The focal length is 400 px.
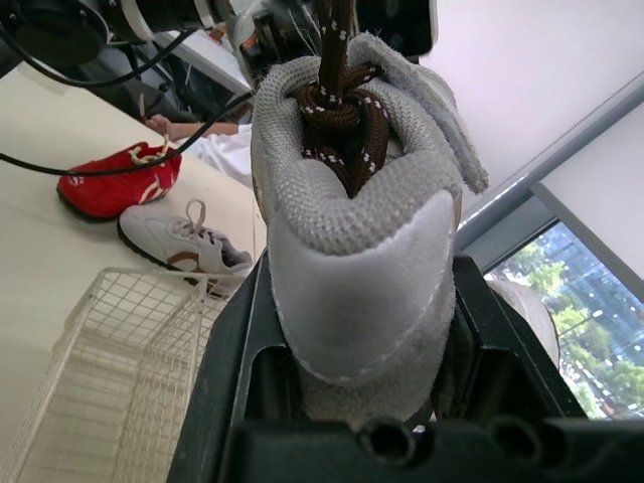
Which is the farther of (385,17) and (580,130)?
(580,130)

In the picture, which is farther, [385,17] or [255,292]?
[385,17]

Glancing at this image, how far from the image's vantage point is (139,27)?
0.297 meters

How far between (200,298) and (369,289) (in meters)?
0.266

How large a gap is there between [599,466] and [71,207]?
1.649 feet

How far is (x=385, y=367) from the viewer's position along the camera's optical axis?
0.203ft

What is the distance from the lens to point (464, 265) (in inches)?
3.22

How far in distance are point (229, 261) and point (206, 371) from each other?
0.427 metres

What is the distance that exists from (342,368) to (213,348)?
2.1 centimetres

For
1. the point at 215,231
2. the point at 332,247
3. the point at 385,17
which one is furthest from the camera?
the point at 215,231

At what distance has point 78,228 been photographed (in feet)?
1.394

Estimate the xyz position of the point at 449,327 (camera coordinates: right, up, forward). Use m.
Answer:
(0.023, -0.016, 0.068)

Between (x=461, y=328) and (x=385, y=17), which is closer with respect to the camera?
(x=461, y=328)

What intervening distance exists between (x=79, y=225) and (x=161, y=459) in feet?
0.855

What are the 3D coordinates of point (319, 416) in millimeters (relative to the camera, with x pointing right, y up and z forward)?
(0, -31, 68)

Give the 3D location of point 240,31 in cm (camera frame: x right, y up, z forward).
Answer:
(-4.2, 10.9, 20.8)

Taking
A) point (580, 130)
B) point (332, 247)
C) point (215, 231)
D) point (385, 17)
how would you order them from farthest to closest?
point (580, 130) > point (215, 231) > point (385, 17) > point (332, 247)

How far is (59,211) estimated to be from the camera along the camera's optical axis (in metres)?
0.422

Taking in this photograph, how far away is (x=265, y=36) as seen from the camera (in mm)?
197

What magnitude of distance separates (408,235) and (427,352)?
0.066 feet

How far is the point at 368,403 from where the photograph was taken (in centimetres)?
6.5

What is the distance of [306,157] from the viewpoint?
0.074 meters

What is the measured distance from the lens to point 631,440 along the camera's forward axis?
4.9 centimetres
